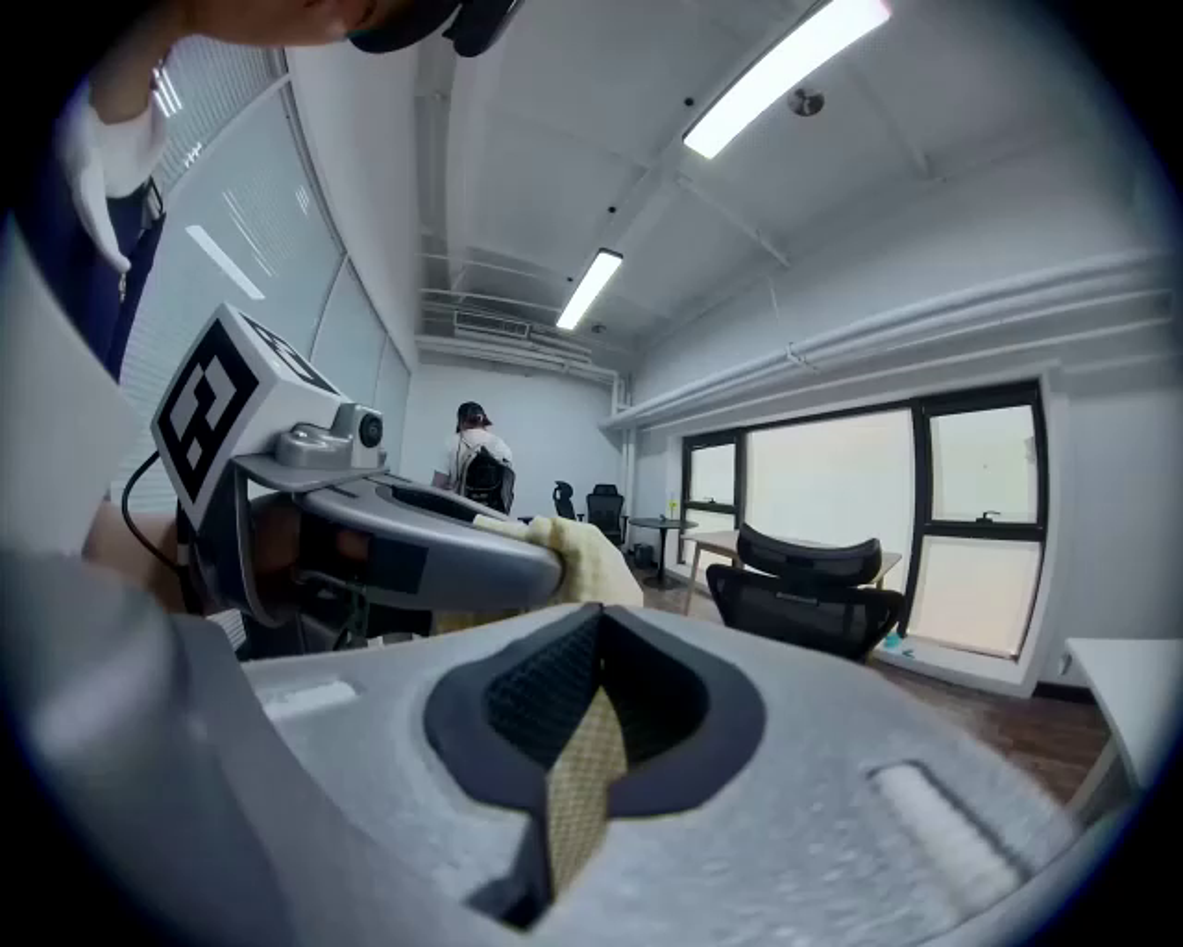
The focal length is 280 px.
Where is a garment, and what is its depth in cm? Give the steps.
Location: (463, 444)
Endpoints: (437, 469), (503, 440)
Apparent span = √((503 - 437)² + (469 - 440)²) = 72 px
Physical span ≈ 49.0 cm
Depth = focal length × physical span / apparent span = 280 × 49.0 / 72 = 190.6 cm
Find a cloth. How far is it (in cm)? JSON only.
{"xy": [597, 574], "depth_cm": 13.3}
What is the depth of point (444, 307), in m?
3.284
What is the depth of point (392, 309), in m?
2.211
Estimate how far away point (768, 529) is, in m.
2.693
